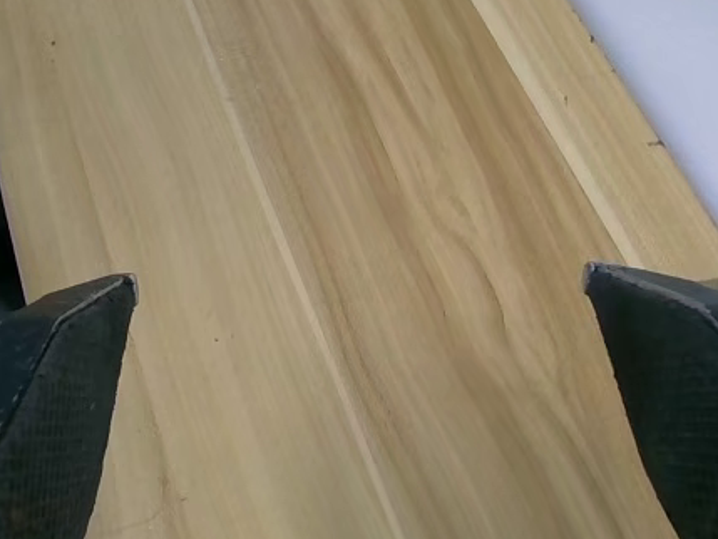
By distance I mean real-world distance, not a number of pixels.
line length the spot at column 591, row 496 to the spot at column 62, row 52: 27 cm
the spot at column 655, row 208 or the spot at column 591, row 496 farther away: the spot at column 655, row 208
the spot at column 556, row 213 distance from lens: 28 cm
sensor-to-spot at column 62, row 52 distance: 26 cm
